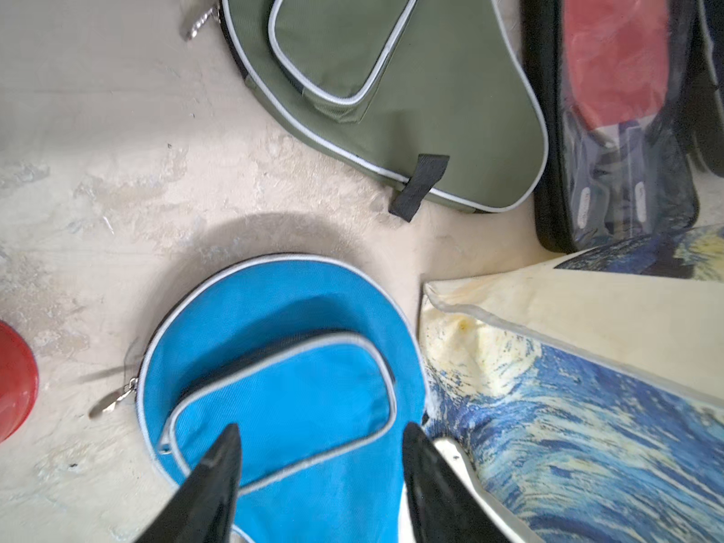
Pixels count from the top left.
[request] is pixel (532,144) further away than 50 cm from cam
A) Yes
B) No
[reply] B
[request] Need depth of pixel (462,405) from the camera.
A) 17 cm
B) 42 cm
C) 27 cm
D) 66 cm
[reply] C
[request] From where this photo was taken, how far away is pixel (343,195)?
A) 41 cm
B) 24 cm
[reply] B
[request] Kindly provide the distance between pixel (288,443) and pixel (532,144).
A) 19 cm
B) 29 cm
[reply] B
[request] What's the depth to pixel (674,46)?
A) 20 cm
B) 52 cm
C) 32 cm
D) 83 cm
[reply] C
